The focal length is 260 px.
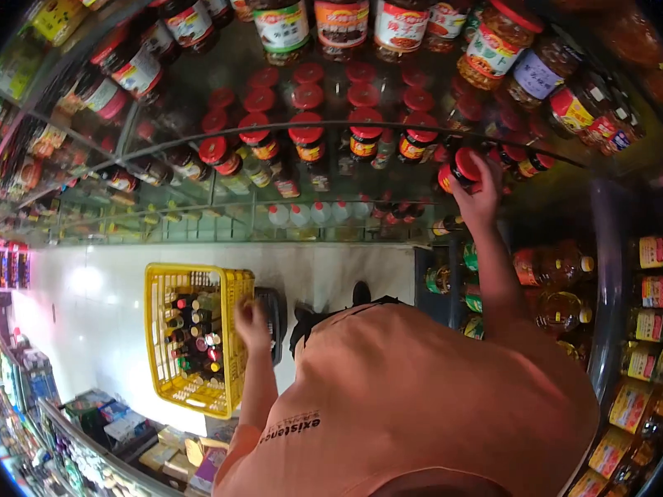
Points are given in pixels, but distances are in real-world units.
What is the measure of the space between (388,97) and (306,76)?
18.0 cm

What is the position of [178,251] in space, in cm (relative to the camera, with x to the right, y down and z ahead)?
(-109.0, 1.8, 157.8)

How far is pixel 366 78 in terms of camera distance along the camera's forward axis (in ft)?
1.404

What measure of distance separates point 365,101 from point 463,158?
21.7 centimetres

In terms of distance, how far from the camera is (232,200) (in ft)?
2.948

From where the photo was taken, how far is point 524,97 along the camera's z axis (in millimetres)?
221

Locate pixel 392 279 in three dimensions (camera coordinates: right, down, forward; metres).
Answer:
(0.372, 0.187, 1.523)

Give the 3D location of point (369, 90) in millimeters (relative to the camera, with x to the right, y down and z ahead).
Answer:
(75, -314, 432)

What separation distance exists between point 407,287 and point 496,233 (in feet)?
3.824

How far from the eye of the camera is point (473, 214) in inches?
15.58

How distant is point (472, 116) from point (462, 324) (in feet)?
2.584

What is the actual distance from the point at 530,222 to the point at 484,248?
0.994ft

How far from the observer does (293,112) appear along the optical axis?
0.470m

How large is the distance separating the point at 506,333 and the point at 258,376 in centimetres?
46.8

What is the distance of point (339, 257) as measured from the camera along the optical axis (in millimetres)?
1542

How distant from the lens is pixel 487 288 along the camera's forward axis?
1.276ft

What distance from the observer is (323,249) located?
154.1 cm

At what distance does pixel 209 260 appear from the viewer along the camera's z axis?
62.19 inches
